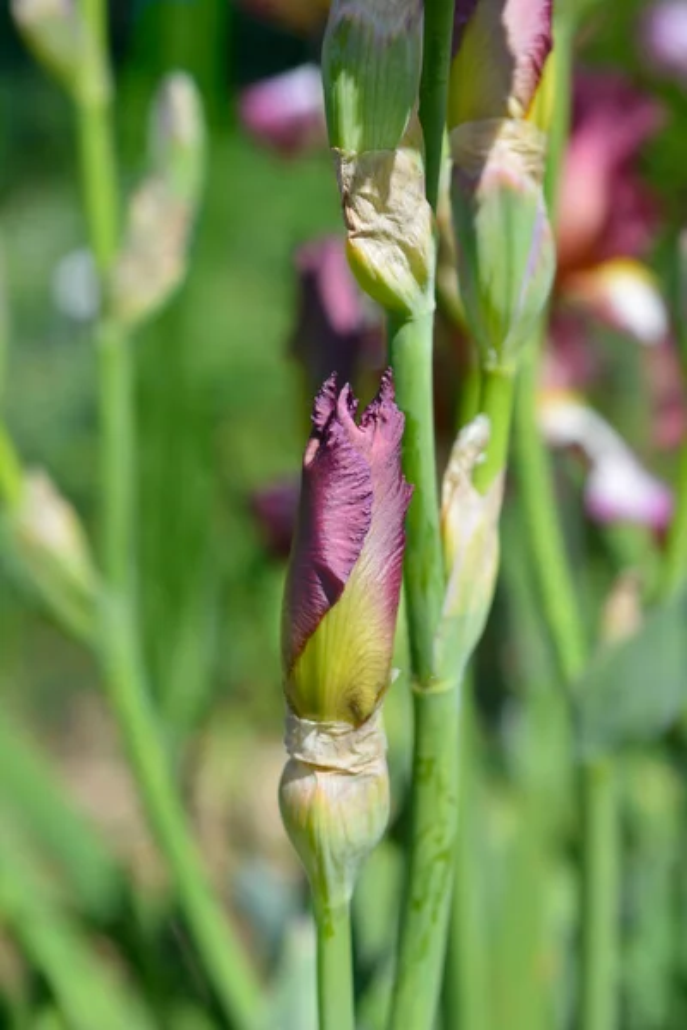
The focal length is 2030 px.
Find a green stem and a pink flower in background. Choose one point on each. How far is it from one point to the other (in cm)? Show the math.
Green stem: at (426, 696), depth ≈ 36.8 cm
Pink flower in background: at (608, 210), depth ≈ 62.8 cm
Gap in the image plane ≈ 14.4 cm
Depth gap = 62.8 - 36.8 = 26.0 cm
Straight-line distance = √(gap in the image plane² + depth gap²) = √(14.4² + 26.0²) = 29.7 cm
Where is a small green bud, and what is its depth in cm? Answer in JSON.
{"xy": [466, 550], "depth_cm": 37.1}
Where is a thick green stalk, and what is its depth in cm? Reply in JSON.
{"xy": [423, 486], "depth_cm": 35.4}
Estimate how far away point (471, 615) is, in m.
0.371
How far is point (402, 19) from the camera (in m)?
0.334
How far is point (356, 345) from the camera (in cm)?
53.7
